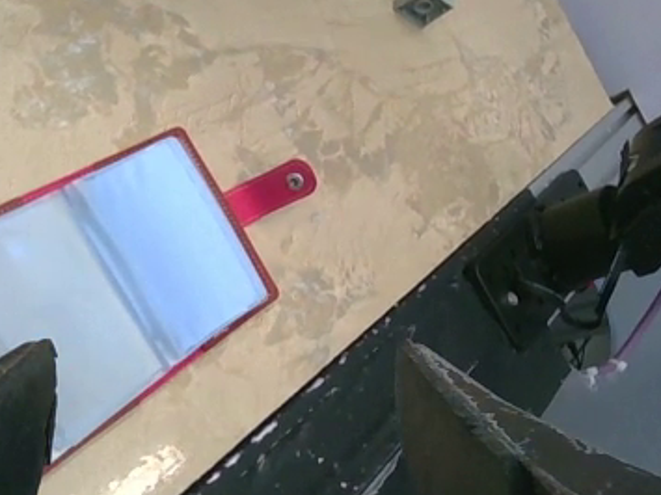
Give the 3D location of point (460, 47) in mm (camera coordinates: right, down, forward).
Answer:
(103, -161, 592)

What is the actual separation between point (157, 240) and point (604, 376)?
390 mm

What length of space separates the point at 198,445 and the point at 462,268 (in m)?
0.240

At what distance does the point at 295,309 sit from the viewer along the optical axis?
15.52 inches

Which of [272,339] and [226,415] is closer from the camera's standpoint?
[226,415]

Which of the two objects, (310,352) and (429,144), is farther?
(429,144)

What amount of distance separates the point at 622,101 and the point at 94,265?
2.091ft

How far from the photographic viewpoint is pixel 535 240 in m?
0.542

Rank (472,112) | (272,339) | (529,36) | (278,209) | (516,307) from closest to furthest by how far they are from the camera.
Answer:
(272,339) < (278,209) < (516,307) < (472,112) < (529,36)

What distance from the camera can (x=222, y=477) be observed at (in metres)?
0.332

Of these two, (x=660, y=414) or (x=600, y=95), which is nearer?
(x=660, y=414)

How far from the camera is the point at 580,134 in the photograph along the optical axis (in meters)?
0.689

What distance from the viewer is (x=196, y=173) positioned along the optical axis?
0.359 meters

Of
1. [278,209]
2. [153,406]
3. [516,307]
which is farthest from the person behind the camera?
[516,307]

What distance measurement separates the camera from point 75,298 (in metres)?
0.300

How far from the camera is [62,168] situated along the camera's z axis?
322mm

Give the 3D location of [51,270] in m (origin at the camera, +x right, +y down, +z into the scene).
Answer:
(-0.118, 0.010, 0.297)

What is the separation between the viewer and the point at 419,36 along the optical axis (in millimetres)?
555

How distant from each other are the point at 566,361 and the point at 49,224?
0.390m

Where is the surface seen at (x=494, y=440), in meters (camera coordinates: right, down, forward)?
(0.021, 0.024, 0.095)

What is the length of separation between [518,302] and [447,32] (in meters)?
0.223

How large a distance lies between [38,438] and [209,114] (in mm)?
283

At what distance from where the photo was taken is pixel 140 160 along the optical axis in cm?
34.1
